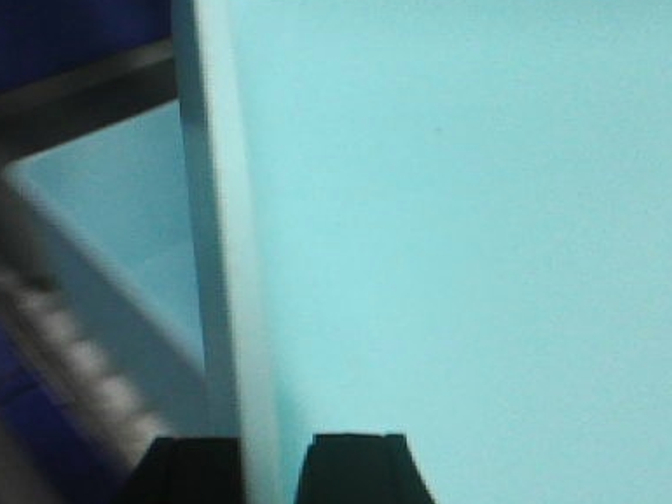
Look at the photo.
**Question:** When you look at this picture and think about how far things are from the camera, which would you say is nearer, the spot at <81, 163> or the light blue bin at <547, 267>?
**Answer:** light blue bin at <547, 267>

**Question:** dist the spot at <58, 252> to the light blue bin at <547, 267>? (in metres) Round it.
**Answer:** 0.29

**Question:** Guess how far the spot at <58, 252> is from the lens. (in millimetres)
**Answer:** 436

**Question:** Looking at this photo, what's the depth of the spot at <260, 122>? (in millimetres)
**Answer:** 214

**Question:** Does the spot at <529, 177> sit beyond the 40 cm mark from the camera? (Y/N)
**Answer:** N.

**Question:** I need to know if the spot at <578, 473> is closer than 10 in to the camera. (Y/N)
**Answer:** Y.

